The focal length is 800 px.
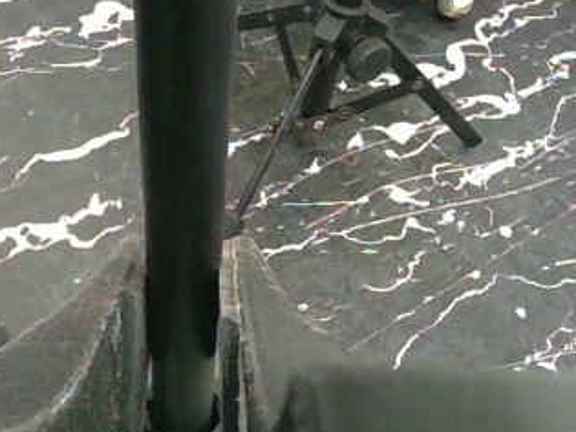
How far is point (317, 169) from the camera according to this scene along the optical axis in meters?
0.42

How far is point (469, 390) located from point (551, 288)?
383mm

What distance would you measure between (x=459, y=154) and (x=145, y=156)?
363mm

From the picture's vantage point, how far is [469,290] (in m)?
0.39

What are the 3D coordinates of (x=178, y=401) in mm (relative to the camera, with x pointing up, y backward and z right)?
(-30, -132, -18)

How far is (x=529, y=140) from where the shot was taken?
46.6 centimetres

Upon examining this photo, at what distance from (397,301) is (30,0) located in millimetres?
282

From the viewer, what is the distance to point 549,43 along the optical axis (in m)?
0.53

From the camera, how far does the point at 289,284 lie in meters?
0.37

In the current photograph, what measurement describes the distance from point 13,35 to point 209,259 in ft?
1.23

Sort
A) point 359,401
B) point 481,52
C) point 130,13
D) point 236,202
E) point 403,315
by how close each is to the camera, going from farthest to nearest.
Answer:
point 481,52, point 130,13, point 236,202, point 403,315, point 359,401

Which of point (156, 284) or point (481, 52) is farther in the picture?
point (481, 52)

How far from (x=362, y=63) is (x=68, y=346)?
11.27 inches

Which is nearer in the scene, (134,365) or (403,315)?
(134,365)

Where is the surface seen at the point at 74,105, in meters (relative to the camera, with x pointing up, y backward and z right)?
(0.059, -0.416, -0.115)

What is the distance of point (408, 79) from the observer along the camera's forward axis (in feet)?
1.34

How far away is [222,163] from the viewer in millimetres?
105

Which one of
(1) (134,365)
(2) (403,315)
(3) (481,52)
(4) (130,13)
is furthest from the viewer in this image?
(3) (481,52)

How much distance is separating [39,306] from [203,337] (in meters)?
0.23

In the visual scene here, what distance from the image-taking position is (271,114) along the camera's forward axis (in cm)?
44.0

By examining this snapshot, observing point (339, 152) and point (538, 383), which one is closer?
point (538, 383)

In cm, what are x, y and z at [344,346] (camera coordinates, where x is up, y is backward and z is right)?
(-5.6, -35.4, 2.4)

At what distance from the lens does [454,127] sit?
1.435 feet
